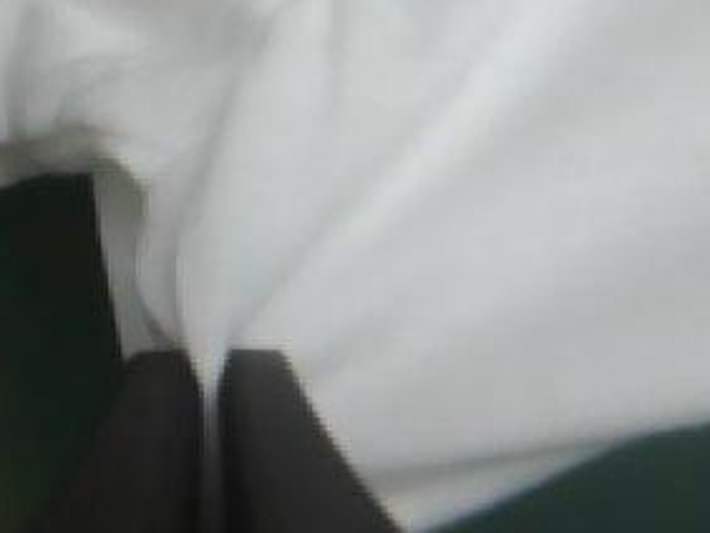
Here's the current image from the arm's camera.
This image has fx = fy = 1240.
What's the z-distance of pixel (608, 64) from the camera? Roughly is fine. Answer: 185mm from the camera.
how far away is pixel (655, 23) from the camera in this shot
Roughly is fine. Answer: Maybe 188mm.
Pixel (608, 152) to pixel (688, 456), how far? Roughly is fine. Answer: Best guess: 57mm.
Tell me how far into the scene pixel (665, 184) sits, measured from the camera. Roughly is fine. Answer: Looks like 188mm.
What's the camera's distance to pixel (608, 152)? Roughly is fine. Answer: That's 185mm.
